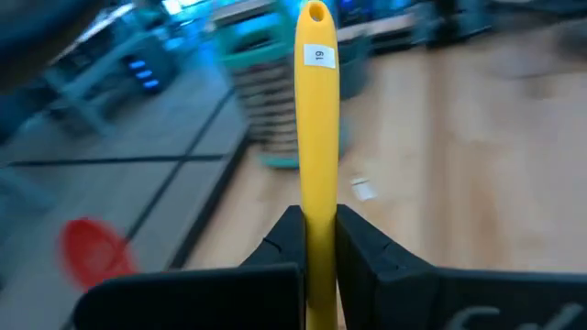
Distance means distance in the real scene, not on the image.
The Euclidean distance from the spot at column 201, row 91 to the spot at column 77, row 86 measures 1260mm.
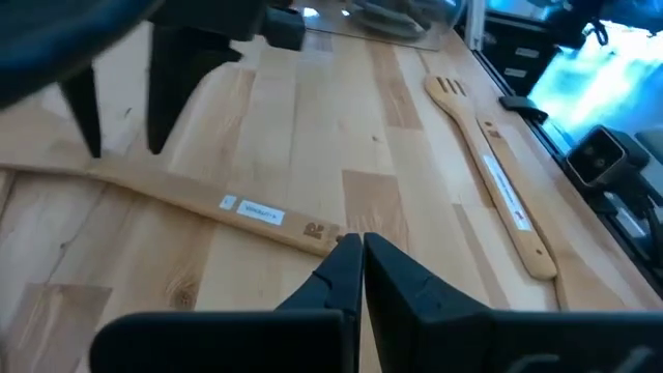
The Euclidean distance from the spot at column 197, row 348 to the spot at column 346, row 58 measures 437mm.
